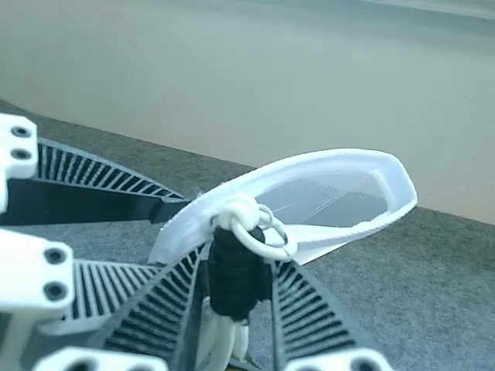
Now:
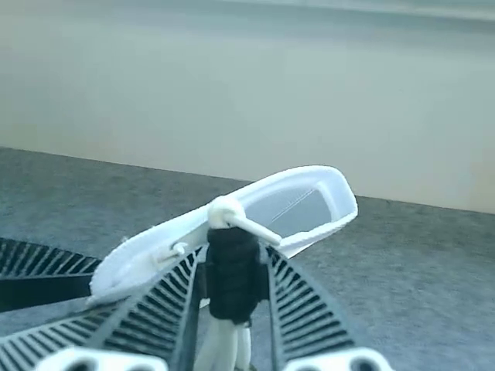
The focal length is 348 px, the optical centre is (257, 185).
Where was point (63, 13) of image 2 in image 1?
out of view
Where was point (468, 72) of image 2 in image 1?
out of view
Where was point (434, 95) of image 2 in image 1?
out of view
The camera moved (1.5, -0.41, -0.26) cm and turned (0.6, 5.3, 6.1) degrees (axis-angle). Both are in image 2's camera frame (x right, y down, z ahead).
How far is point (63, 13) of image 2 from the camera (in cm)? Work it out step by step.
Same point in image 1: out of view, so can't triangulate
Estimated depth ~ 47.9 cm
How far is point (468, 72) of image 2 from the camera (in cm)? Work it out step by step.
Same point in image 1: out of view, so can't triangulate
Estimated depth ~ 45.0 cm
